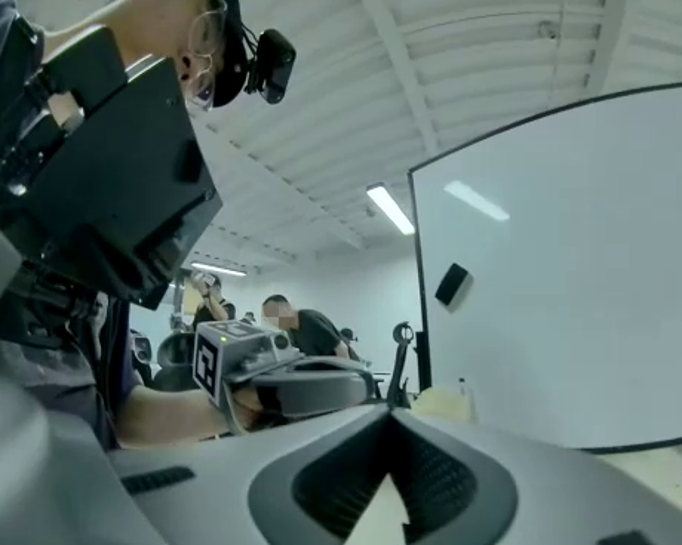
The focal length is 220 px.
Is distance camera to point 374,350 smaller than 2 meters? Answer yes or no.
no
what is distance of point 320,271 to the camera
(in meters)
4.53 meters
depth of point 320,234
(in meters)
4.09 meters
